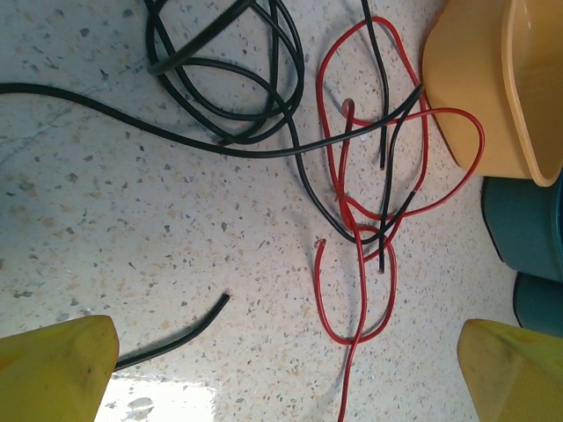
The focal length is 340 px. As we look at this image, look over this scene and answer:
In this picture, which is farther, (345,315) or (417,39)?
(417,39)

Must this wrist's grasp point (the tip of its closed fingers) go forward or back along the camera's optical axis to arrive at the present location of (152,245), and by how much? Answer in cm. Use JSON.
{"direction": "forward", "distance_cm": 5.2}

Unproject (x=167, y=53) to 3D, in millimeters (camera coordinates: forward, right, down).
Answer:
(141, -47, -65)

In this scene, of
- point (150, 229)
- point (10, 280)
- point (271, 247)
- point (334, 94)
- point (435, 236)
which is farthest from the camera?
point (435, 236)

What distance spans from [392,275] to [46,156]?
0.225m

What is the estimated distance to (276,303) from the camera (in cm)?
18.9

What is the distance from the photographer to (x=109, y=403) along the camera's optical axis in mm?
138

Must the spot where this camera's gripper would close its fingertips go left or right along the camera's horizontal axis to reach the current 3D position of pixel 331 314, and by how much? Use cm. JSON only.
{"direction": "right", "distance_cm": 3.0}

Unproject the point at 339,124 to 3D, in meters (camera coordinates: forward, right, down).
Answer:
(0.211, 0.036, -0.053)

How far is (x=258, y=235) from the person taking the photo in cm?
17.8

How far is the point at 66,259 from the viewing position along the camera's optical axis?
12.5cm

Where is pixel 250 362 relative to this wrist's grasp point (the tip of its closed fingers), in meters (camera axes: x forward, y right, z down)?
(0.087, -0.018, 0.046)

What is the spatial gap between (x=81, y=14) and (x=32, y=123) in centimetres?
4.4

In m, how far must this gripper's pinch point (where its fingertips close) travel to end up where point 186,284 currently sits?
0.076

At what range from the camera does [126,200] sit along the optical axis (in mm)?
137

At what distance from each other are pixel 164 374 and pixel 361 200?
0.154 meters

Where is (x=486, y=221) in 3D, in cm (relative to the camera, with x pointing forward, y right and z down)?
(35.5, 21.5, 1.2)

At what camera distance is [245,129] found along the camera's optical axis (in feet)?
0.555

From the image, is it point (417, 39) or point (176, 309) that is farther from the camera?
point (417, 39)

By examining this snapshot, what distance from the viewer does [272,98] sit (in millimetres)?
176

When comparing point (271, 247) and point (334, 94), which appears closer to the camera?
point (271, 247)

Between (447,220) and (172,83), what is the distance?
0.852 feet

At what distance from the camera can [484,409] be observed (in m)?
0.082

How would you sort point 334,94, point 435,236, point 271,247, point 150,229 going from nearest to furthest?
point 150,229 → point 271,247 → point 334,94 → point 435,236

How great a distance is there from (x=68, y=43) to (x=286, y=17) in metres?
0.102

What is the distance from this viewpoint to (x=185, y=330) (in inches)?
6.15

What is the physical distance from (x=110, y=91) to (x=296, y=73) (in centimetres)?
9.4
